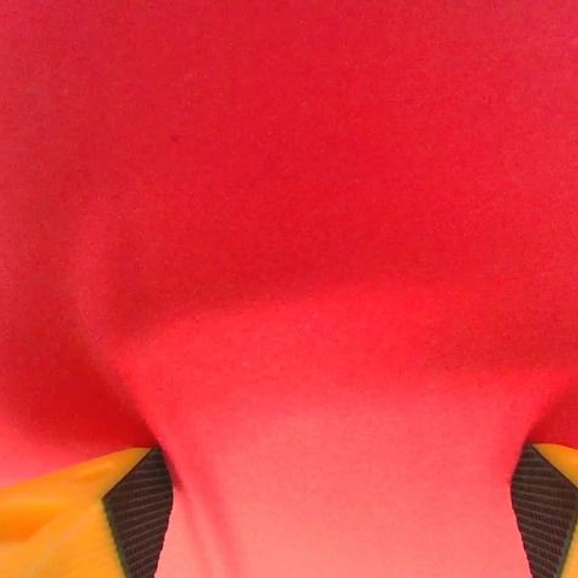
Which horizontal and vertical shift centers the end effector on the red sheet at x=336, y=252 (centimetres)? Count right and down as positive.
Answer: -0.1, -4.7
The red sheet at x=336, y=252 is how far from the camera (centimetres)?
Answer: 6.8
